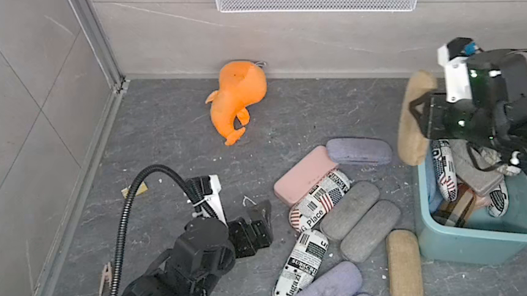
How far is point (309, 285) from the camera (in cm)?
83.4
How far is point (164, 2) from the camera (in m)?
1.087
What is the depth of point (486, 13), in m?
1.108
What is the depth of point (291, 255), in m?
0.879
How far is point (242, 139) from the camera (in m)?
1.089
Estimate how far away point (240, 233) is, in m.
0.690
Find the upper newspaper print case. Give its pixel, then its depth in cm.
(497, 201), 92.7 cm
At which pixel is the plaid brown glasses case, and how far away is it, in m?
(440, 213), 0.923 m
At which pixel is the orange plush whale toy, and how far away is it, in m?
(242, 83), 1.110 m
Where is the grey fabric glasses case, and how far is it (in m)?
(359, 196), 0.962 m
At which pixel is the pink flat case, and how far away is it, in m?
(320, 162), 1.024 m
